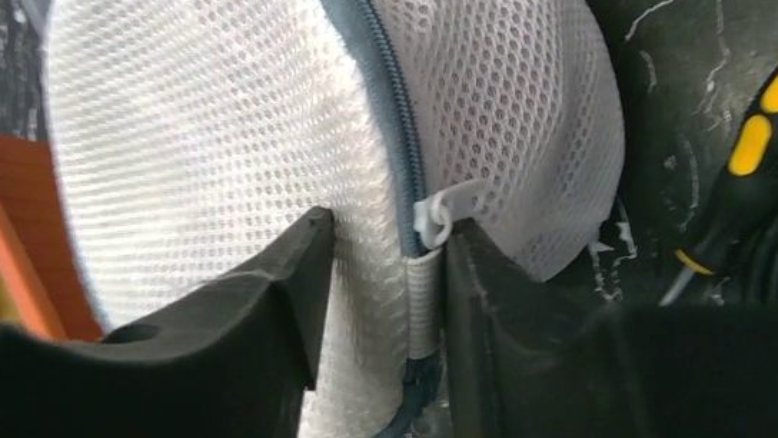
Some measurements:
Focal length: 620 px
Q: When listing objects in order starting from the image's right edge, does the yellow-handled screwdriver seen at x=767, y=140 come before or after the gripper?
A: Before
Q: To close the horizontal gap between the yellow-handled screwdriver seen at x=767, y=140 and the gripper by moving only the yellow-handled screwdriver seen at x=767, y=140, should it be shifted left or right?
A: Left
